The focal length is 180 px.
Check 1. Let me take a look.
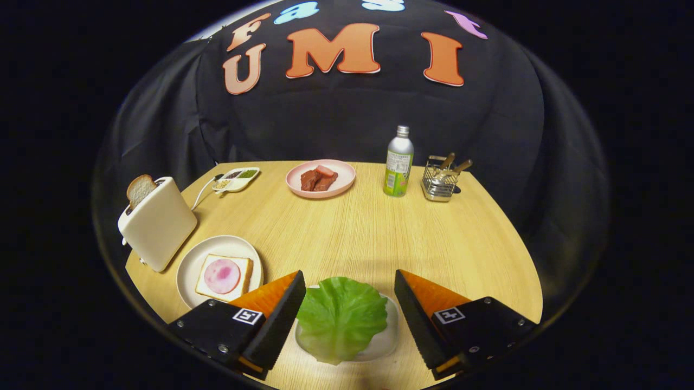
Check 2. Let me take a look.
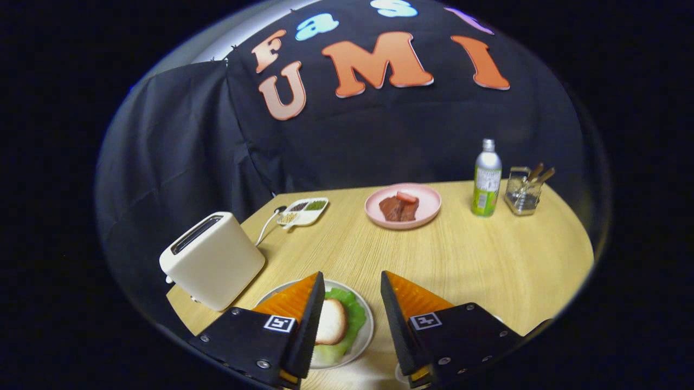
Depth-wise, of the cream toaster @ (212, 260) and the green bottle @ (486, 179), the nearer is the cream toaster.
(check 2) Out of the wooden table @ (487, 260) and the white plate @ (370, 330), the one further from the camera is the wooden table.
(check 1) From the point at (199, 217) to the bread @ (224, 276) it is 298mm.
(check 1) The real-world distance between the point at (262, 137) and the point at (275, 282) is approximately 852mm.
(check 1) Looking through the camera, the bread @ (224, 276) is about 202mm away.
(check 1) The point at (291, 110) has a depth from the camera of 608mm.
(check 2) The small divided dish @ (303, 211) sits 523mm from the camera.
